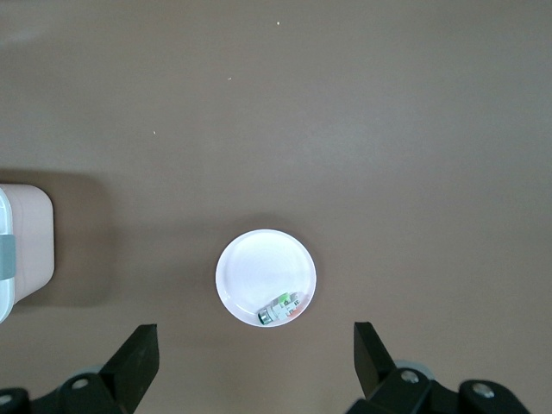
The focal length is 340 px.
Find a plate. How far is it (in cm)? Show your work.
Pixel: (265, 265)
Endpoints: (216, 278), (316, 278)
Size in pixels = 316 − 216 = 100 px
Real size ≈ 18.5 cm
Depth = focal length × real size ÷ size in pixels = 340 × 18.5 ÷ 100 = 62.9 cm
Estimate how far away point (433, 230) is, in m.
0.617
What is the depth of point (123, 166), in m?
0.617
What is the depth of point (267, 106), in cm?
60.2
